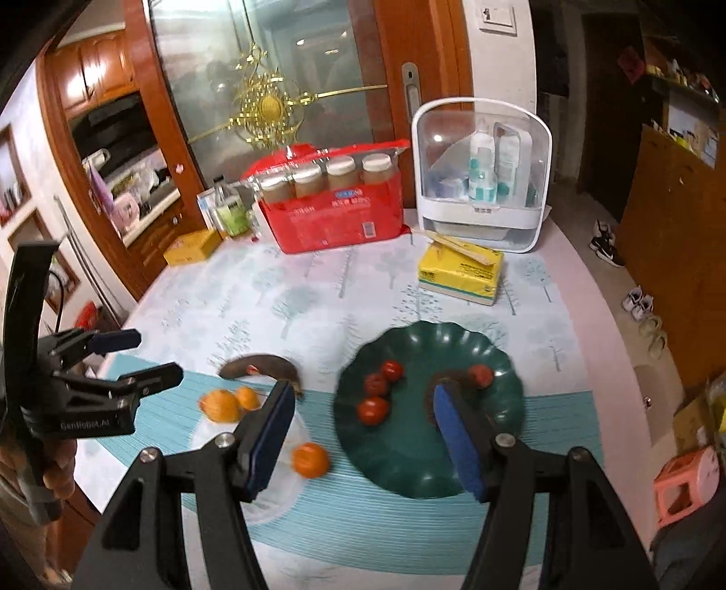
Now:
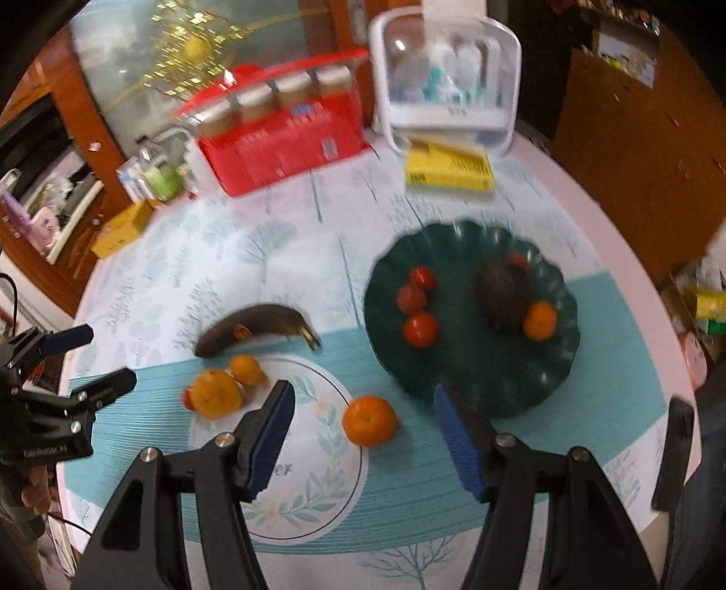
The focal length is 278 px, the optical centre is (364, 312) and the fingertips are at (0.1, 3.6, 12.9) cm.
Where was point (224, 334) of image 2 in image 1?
[239, 369]
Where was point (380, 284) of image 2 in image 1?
[358, 365]
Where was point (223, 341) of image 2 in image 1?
[238, 373]
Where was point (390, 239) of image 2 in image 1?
[385, 327]
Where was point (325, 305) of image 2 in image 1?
[317, 369]
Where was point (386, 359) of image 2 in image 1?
[340, 424]
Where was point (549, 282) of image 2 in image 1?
[503, 396]
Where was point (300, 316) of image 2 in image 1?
[296, 372]
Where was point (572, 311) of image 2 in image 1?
[516, 427]
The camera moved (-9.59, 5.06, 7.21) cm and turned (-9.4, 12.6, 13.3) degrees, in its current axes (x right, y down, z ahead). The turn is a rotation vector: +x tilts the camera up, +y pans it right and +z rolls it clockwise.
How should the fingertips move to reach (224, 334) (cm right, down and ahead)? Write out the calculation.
Same point in image 1: (239, 369)
Lens distortion: small
With the camera's turn undone = (239, 369) rotated by (9.4, -12.6, -13.3) degrees = (176, 364)
Shift in x = 176 - 224 = -48 px
Pixels from centre = 176 - 364 = -188 px
Depth = (focal length * move right - pixels from centre * move ahead) / shift = (278 * (-9.59) - (-188) * 7.21) / (-48) = (-2666.02 - (-1355.48)) / (-48) = -1310.54 / (-48) = 27.3 cm
Right of the camera ~ -15.1 cm
Down from the camera ~ 2.4 cm
From the fingertips = (right, down, depth) - fingertips = (-15.1, 2.4, 27.3) - (0.1, 3.6, 12.9) = (-15.2, -1.2, 14.4) cm
If I closed now, would that point be between the fingertips? no
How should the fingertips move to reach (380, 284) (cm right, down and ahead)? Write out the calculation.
Same point in image 1: (358, 365)
Lens distortion: small
With the camera's turn undone = (358, 365) rotated by (9.4, -12.6, -13.3) degrees = (304, 327)
Shift in x = 304 - 380 = -76 px
Pixels from centre = 304 - 364 = -60 px
Depth = (focal length * move right - pixels from centre * move ahead) / shift = (278 * (-9.59) - (-60) * 7.21) / (-76) = (-2666.02 - (-432.6)) / (-76) = -2233.42 / (-76) = 29.4 cm
Right of the camera = (x - centre x) * depth / focal length = (380 - 364) * 29.4 / 278 = 1.7 cm
Down from the camera = (y - centre y) * depth / focal length = (284 - 312) * 29.4 / 278 = -3.0 cm
From the fingertips = (right, down, depth) - fingertips = (1.7, -3.0, 29.4) - (0.1, 3.6, 12.9) = (1.6, -6.6, 16.5) cm
If I closed now, would that point be between the fingertips? no
